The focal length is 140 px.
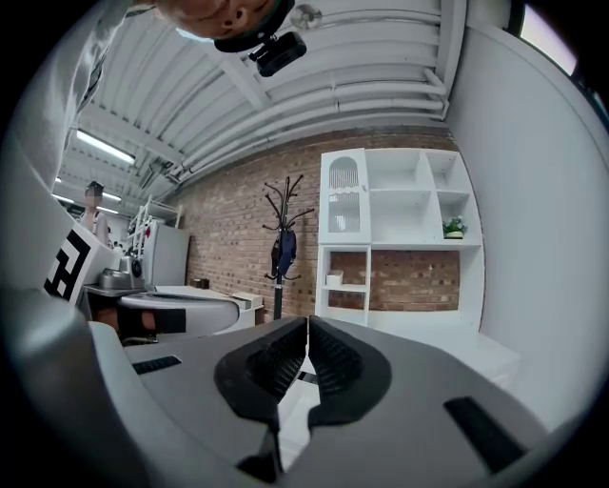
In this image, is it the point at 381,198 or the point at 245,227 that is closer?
the point at 381,198

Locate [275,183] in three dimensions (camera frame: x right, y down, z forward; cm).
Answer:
(-33.5, -67.2, 149.5)

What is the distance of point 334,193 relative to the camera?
86.9cm

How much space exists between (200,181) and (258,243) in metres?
2.043

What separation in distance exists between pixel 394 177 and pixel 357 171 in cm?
40.7

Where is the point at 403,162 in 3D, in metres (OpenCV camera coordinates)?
(0.731, -0.614, 0.869)

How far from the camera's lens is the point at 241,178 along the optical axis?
1737 millimetres

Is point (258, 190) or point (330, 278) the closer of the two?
point (330, 278)

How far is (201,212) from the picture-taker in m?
1.988

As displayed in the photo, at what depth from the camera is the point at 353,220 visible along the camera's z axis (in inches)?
31.71

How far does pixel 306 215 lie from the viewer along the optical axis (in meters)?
1.291

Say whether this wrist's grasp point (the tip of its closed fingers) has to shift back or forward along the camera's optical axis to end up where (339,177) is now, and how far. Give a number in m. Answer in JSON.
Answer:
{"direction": "forward", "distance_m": 0.775}

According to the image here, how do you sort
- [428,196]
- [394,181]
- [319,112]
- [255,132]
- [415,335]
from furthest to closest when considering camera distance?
[255,132] → [319,112] → [394,181] → [428,196] → [415,335]

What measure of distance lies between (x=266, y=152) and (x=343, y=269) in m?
1.707

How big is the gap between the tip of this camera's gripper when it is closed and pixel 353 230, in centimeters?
75.7

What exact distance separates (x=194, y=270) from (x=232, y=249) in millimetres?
900

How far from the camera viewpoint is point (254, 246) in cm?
145.5

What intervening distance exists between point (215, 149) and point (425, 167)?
8.011ft

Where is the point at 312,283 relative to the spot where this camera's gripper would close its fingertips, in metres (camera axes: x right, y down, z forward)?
(0.061, 0.270, 1.066)

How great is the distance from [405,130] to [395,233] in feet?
3.850

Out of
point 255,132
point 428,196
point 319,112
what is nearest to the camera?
point 428,196

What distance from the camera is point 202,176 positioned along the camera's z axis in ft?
7.302

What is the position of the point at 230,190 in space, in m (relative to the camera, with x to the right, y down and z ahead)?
(-1.031, -0.747, 1.776)

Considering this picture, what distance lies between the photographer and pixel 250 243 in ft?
4.856

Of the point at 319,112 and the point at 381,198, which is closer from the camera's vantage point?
the point at 381,198

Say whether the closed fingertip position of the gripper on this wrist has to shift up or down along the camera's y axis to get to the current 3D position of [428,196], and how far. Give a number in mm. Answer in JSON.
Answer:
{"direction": "up", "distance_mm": 354}

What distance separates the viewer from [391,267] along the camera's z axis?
966 millimetres
